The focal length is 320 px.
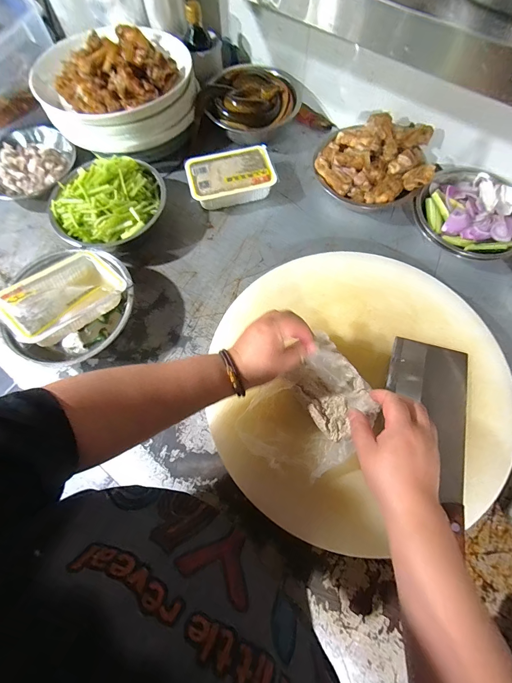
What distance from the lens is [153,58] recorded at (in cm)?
58.1

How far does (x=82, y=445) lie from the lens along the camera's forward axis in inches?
10.86

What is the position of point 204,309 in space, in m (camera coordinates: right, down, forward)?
(-0.088, -0.054, 0.543)

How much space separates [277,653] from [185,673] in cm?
6.5

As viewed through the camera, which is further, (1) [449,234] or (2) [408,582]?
(1) [449,234]

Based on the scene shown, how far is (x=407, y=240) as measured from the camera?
58.2cm

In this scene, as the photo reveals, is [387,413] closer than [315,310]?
Yes

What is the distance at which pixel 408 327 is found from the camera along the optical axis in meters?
0.47

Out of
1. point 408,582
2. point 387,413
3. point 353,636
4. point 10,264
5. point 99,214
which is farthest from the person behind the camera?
point 10,264

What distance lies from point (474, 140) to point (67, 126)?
2.447ft

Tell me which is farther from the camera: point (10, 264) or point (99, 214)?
point (10, 264)

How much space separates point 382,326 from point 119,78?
0.62 meters

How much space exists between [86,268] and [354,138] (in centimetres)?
51.7

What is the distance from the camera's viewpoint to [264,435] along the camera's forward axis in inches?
16.07

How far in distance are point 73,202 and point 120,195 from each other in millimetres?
75

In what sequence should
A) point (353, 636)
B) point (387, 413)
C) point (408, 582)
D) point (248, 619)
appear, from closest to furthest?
point (248, 619), point (408, 582), point (387, 413), point (353, 636)

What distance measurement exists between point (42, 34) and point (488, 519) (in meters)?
1.11

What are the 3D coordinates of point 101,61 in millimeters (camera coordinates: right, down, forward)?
(-273, -493, 558)

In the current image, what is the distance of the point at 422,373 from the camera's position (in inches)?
17.33

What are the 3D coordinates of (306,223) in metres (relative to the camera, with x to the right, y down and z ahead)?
(0.096, -0.223, 0.599)

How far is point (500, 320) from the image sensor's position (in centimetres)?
52.4

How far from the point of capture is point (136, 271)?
1.860 ft

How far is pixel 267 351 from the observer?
344mm
